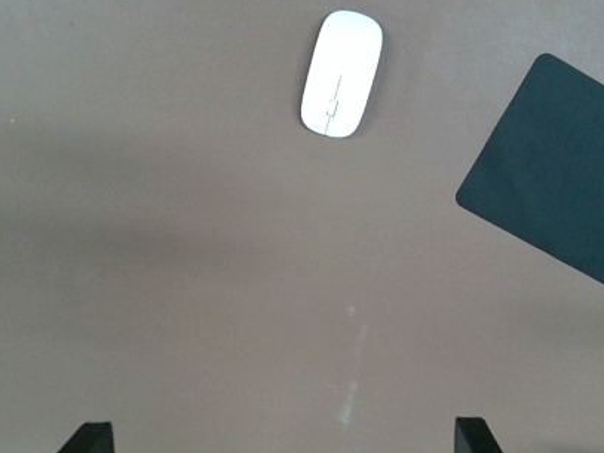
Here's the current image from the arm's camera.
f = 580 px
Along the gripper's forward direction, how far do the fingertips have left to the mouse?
14.6 inches
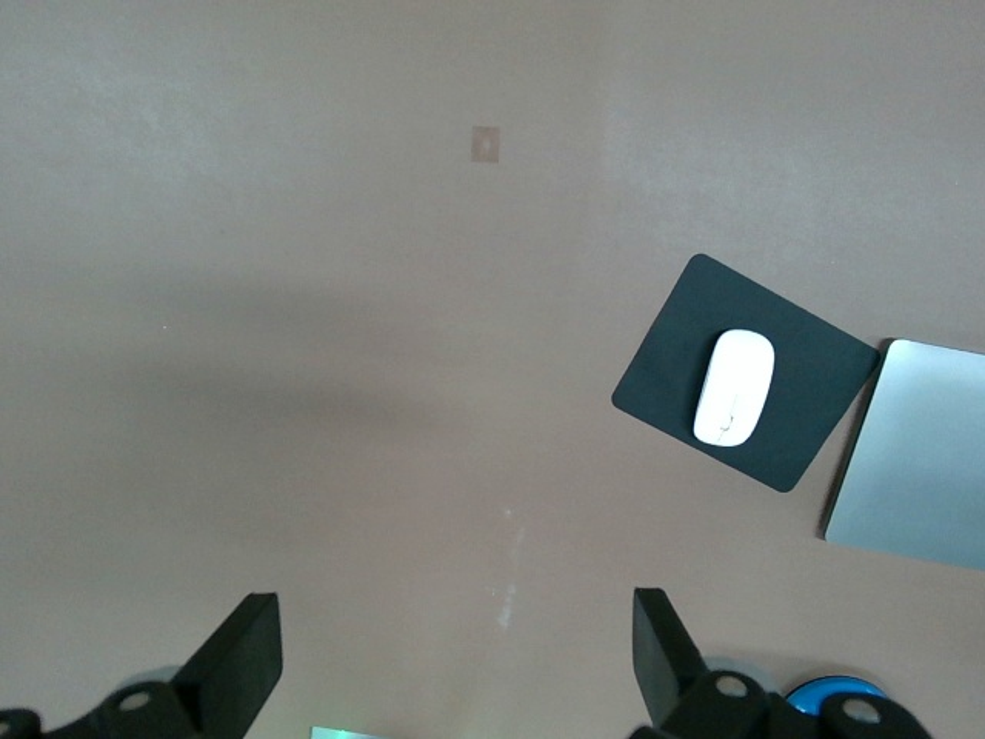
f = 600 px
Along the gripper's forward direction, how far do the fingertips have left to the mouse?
14.9 inches
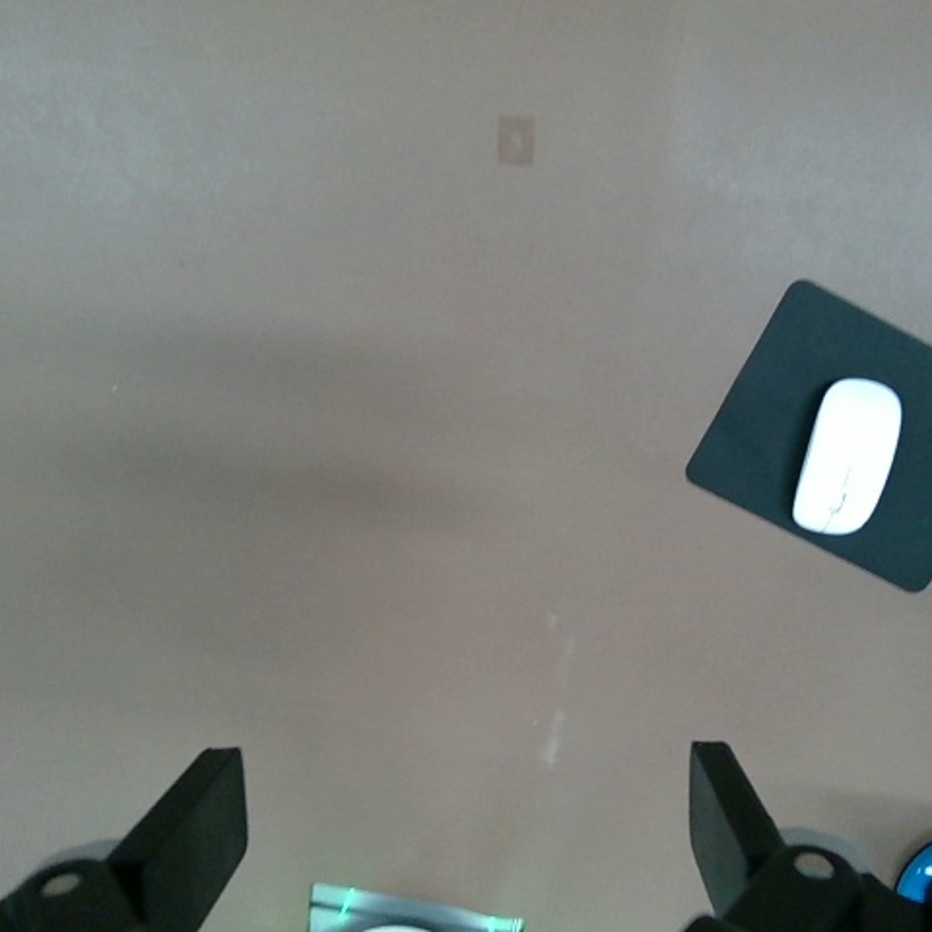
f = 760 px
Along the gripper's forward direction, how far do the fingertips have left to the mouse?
14.1 inches
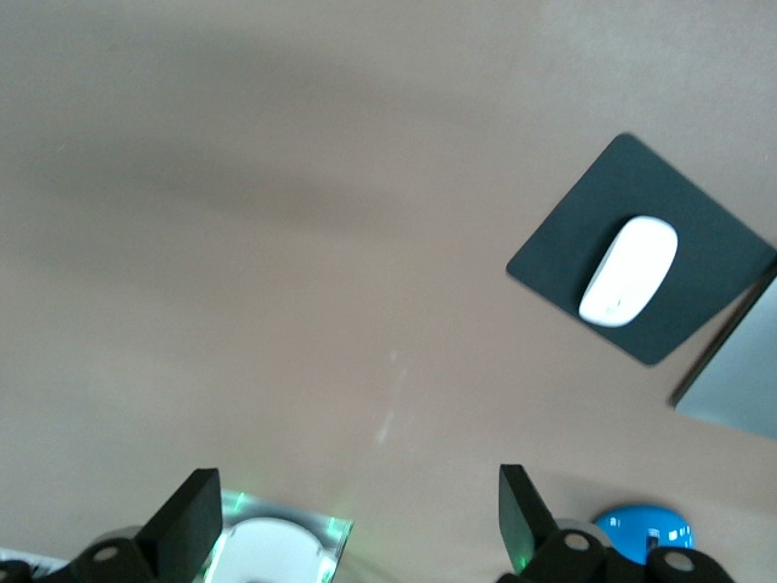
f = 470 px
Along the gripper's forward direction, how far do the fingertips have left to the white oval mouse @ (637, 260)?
10.4 inches
